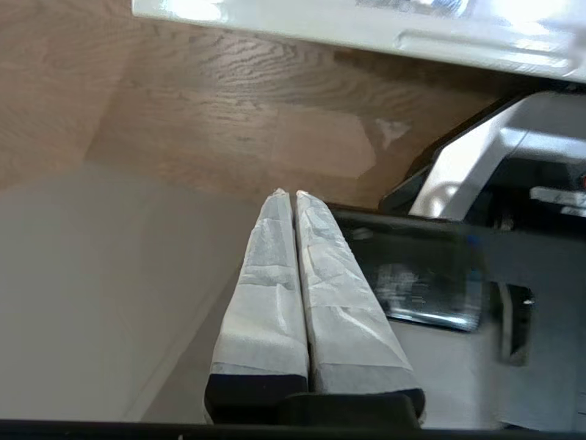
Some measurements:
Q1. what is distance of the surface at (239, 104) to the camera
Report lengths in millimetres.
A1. about 966 millimetres

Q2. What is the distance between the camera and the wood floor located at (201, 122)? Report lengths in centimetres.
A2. about 100.1 centimetres

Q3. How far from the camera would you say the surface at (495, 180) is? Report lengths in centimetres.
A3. about 67.9 centimetres

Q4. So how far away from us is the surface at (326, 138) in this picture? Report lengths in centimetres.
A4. about 95.5 centimetres

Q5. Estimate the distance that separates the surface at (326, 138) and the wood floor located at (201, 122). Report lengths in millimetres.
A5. about 323 millimetres

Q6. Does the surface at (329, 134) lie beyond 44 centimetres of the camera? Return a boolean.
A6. true

